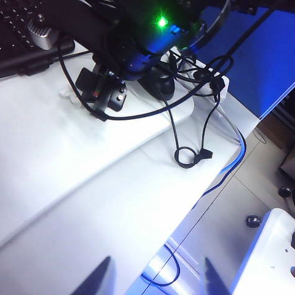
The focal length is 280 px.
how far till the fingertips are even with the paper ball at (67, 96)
Approx. 34.1 cm.
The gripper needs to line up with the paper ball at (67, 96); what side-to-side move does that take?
Left: 17.0 cm.
